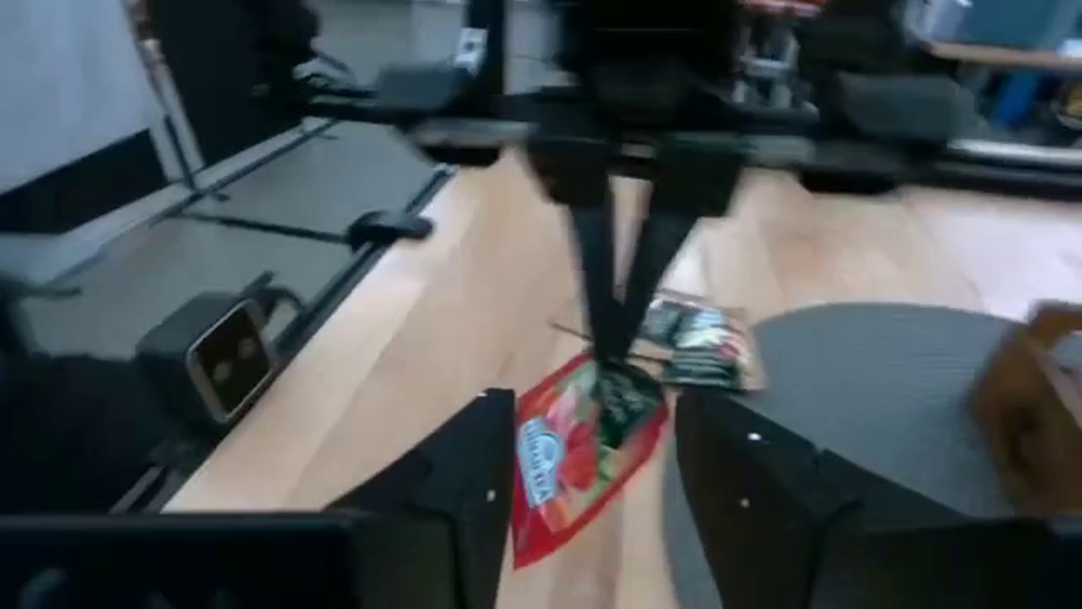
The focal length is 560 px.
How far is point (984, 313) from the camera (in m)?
0.35
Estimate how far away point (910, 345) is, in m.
0.32
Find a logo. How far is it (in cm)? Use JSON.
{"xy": [538, 440], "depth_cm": 17.8}
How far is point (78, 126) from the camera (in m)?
1.70
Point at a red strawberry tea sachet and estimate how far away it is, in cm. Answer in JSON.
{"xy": [592, 415], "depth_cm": 16.8}
